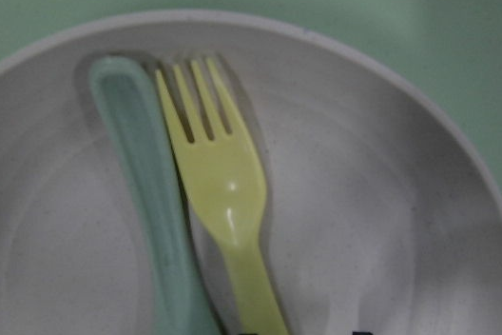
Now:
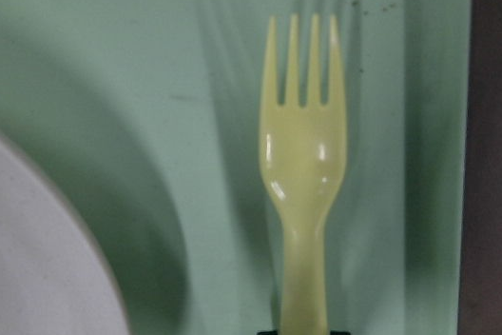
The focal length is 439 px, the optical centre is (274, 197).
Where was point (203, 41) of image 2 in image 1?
out of view
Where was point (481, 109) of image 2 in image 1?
out of view
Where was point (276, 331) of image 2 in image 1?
on the gripper
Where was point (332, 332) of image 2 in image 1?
on the gripper
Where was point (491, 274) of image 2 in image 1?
out of view
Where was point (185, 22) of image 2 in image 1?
out of view
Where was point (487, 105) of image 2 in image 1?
out of view
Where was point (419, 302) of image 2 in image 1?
out of view
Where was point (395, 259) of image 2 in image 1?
out of view
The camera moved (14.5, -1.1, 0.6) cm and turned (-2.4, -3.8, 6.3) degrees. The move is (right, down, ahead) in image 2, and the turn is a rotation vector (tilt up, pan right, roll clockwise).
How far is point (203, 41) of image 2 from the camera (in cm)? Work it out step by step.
Same point in image 1: out of view, so can't triangulate
Estimated depth ≈ 13.0 cm
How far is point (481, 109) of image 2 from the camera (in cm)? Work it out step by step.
Same point in image 1: out of view, so can't triangulate
Estimated depth ≈ 14.0 cm
